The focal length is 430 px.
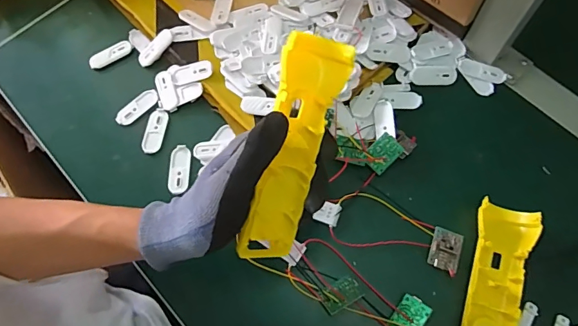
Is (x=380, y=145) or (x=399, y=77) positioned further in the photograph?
(x=399, y=77)

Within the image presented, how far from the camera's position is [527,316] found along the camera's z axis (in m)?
0.37

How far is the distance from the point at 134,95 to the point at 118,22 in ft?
0.34

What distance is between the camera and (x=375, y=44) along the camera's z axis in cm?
44.7

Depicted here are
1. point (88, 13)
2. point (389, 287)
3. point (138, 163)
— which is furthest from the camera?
point (88, 13)

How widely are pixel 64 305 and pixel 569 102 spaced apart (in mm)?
559

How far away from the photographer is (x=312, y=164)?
30.7 centimetres

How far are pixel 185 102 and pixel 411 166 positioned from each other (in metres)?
0.24

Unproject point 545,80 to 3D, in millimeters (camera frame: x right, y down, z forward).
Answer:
(267, -86, 441)

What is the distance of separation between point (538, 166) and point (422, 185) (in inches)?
4.49

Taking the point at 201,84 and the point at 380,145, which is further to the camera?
the point at 201,84

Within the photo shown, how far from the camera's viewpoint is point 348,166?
0.41 metres

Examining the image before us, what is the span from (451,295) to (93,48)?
45.4 cm

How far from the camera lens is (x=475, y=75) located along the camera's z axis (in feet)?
1.46

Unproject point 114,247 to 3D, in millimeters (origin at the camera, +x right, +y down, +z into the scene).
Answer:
(-127, 62, 318)

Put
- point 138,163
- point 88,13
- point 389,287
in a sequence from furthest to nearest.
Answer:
1. point 88,13
2. point 138,163
3. point 389,287

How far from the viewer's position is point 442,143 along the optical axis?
43.0 cm

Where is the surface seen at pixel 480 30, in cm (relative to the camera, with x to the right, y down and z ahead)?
(19.4, -13.4, 42.7)

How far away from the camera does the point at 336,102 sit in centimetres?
42.5

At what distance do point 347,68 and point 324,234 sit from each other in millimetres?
173

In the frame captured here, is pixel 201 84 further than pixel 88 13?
No

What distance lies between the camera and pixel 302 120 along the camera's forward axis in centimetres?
30.4

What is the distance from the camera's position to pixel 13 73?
486mm
